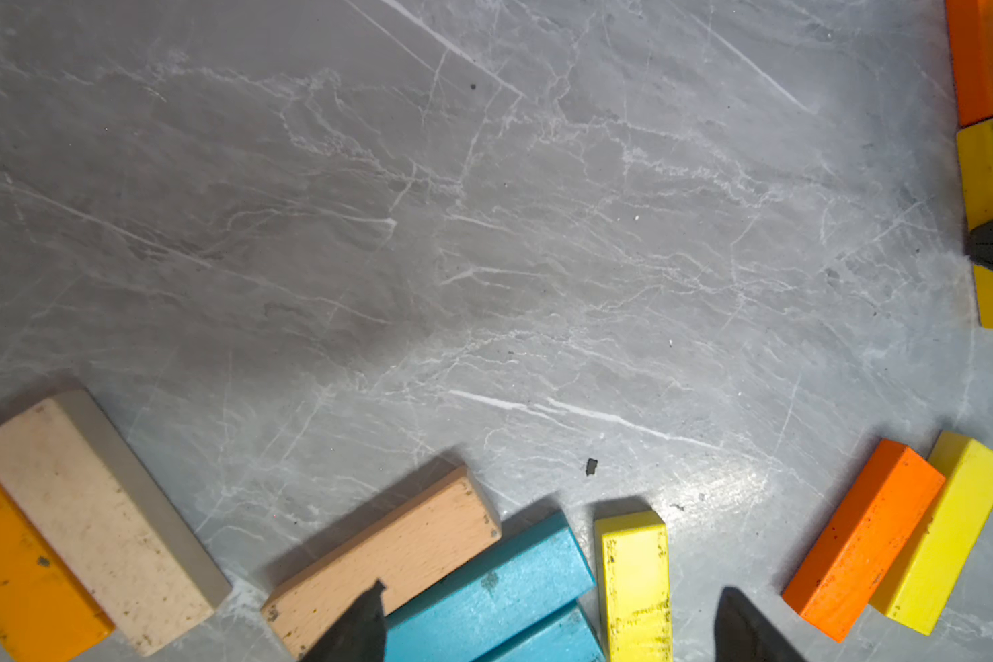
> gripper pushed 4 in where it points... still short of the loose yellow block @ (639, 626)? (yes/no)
No
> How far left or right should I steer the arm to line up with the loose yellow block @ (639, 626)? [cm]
Right 4 cm
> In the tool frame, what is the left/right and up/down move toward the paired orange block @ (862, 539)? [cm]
Right 14 cm / down 8 cm
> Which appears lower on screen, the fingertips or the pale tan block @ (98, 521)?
The fingertips
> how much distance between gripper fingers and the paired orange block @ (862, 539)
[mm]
187 mm
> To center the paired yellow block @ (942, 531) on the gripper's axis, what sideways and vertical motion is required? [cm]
Right 19 cm / down 8 cm
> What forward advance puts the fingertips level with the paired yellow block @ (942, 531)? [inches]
4 in
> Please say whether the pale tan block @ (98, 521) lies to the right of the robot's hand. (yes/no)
No
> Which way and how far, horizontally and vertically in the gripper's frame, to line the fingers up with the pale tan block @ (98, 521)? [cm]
Left 16 cm / down 3 cm
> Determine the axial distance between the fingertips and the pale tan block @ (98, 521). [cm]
5 cm
